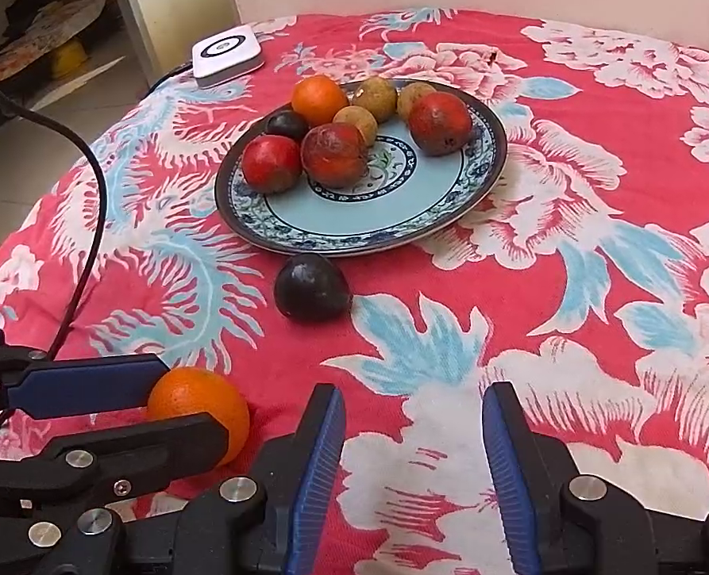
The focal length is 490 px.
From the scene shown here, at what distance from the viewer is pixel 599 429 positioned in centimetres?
13.9

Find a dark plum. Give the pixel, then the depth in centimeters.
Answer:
(313, 288), 17.6 centimeters

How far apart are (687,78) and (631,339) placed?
24.3 cm

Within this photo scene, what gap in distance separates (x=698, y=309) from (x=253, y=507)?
173mm

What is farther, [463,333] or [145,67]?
[145,67]

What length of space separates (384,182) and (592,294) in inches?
4.48

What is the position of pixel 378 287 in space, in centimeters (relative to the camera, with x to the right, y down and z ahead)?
(1.0, 0.0, 19.7)

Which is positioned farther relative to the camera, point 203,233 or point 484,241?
point 203,233

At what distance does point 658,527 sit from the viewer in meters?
0.07

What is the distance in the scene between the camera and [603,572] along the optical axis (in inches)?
2.17

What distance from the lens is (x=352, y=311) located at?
0.626ft

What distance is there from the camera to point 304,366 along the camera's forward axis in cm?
18.1

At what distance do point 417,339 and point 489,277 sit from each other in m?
0.04

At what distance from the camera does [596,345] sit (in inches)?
6.25

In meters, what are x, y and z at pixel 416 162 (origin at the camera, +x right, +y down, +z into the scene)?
(0.031, -0.064, 0.242)

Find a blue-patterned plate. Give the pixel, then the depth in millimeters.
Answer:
(456, 190), 220 millimeters

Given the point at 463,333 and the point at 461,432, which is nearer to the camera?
the point at 461,432

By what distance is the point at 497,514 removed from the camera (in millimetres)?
132

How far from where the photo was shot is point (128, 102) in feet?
5.75
